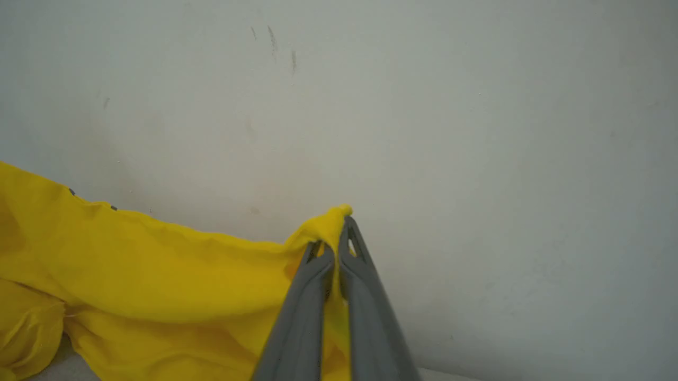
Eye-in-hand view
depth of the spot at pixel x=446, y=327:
31 centimeters.
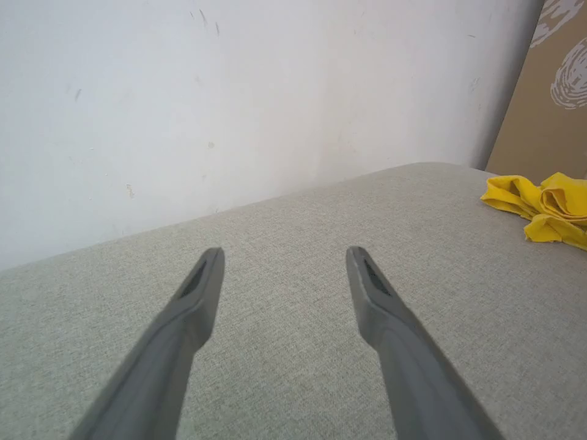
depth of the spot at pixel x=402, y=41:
59 centimeters.
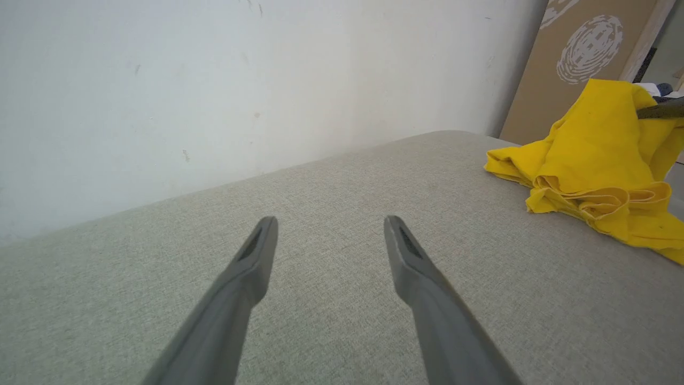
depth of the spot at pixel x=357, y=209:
26 centimeters.
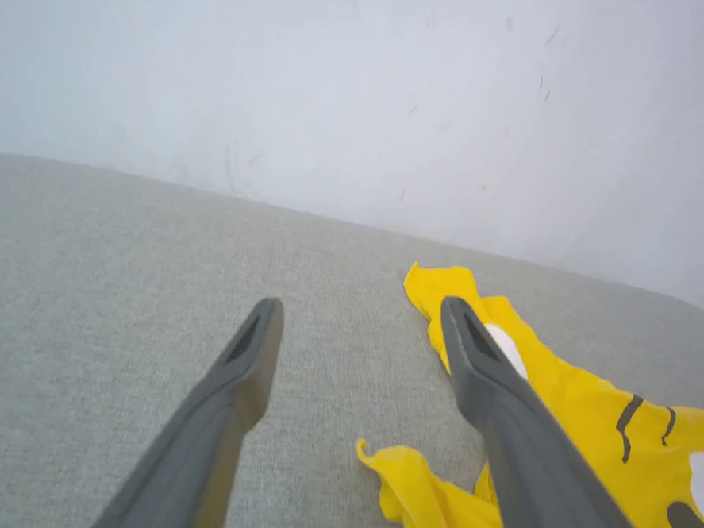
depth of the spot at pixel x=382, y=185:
61 centimeters.
